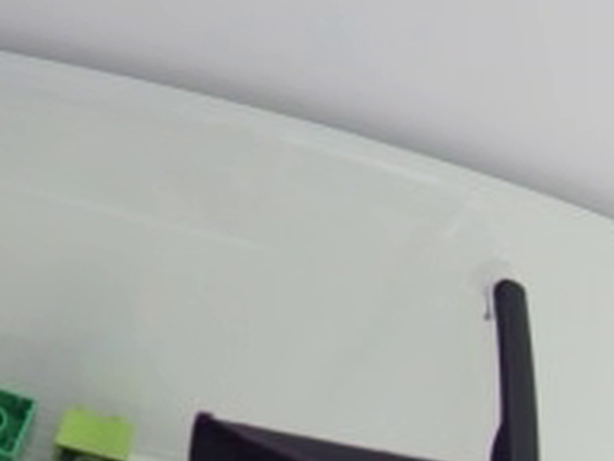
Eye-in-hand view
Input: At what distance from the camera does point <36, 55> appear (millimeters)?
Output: 506mm
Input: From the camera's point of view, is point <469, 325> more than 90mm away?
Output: yes
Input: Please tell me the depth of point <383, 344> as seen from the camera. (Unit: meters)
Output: 0.248m
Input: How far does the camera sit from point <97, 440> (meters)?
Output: 0.280m
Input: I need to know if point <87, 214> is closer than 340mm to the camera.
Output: yes
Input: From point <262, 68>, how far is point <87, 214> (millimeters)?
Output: 304mm
